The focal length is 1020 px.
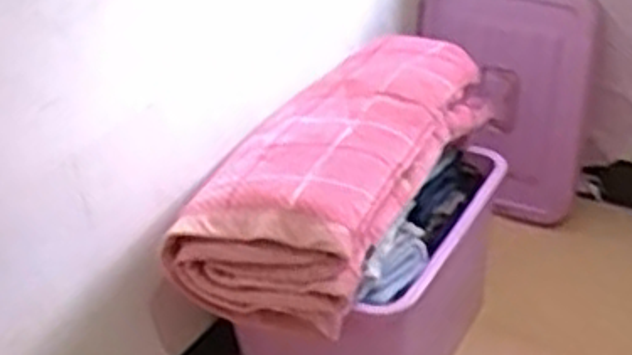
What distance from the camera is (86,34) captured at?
4.640 feet

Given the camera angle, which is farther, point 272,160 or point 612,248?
point 612,248

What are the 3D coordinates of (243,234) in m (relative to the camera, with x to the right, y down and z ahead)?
(-0.104, 0.082, 1.483)

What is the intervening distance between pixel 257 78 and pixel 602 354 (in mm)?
857

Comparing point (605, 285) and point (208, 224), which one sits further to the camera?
point (605, 285)

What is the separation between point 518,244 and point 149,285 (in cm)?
85.1

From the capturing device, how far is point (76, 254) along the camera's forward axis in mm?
1502

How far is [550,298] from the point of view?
81.34 inches

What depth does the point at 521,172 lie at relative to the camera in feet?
7.364

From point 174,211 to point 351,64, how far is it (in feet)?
1.593

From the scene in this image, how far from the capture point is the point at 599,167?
2214 mm

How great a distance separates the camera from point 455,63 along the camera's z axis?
1849 mm

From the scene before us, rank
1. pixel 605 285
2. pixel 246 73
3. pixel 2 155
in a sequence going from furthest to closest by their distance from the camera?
pixel 605 285
pixel 246 73
pixel 2 155

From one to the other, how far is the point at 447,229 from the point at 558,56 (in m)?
0.605

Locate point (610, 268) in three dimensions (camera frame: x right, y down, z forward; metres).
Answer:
(0.624, 0.193, 2.130)

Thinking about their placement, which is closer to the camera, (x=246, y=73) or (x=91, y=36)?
(x=91, y=36)

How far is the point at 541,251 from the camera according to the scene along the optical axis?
7.058 feet

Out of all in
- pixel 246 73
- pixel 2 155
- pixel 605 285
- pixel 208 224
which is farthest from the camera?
pixel 605 285

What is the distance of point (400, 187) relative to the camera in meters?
1.578

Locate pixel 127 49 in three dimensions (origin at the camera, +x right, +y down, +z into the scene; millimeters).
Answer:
(-271, -185, 1481)

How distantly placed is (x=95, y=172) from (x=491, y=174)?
744 millimetres

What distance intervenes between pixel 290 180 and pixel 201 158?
20.1 cm

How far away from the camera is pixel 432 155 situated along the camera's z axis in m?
1.702
